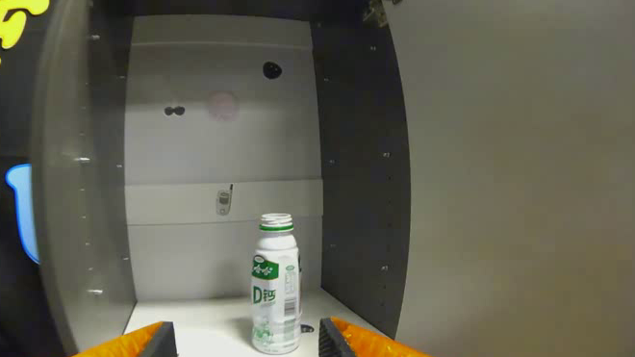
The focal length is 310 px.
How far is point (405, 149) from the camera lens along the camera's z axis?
0.357 meters

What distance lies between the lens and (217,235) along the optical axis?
51.0 cm

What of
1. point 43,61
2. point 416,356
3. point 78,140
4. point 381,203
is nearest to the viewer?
point 416,356

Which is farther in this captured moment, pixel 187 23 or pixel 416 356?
pixel 187 23

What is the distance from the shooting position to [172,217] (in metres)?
0.479

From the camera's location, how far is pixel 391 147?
1.265 feet

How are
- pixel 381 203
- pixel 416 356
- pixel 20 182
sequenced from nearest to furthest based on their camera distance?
pixel 416 356, pixel 381 203, pixel 20 182

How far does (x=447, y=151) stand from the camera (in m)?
0.284

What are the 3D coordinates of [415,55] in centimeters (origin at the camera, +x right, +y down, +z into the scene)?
(11.6, -15.3, 30.9)

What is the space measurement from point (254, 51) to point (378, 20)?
284mm

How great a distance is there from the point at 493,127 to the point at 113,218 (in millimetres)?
474

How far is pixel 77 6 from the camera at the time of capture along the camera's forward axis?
0.616ft

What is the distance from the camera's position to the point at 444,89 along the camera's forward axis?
0.278 metres

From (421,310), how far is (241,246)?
0.342 metres

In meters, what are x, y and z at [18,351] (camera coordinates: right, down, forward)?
(-0.758, 0.560, 0.391)

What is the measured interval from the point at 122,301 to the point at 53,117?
330 millimetres

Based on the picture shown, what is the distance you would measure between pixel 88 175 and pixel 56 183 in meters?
0.090

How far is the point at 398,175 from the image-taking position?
37.2 cm

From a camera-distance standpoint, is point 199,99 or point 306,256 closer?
point 199,99

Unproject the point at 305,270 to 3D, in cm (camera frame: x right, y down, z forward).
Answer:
(-1.8, 20.5, 57.9)

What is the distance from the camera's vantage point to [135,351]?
0.096 meters

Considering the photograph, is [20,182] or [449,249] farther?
[20,182]

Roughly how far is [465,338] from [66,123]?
0.448 meters
